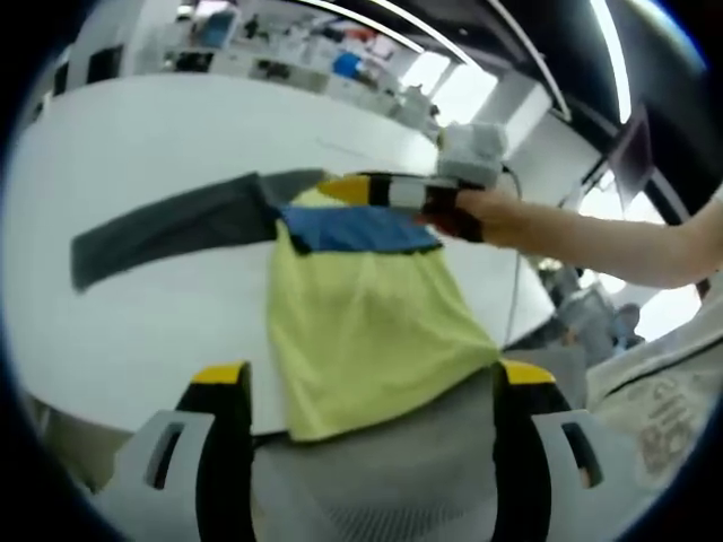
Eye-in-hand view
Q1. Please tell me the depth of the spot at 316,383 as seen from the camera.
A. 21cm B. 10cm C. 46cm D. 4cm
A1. A

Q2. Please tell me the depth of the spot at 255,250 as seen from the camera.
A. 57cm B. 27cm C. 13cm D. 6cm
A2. B

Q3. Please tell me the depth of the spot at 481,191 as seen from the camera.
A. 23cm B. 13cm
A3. A

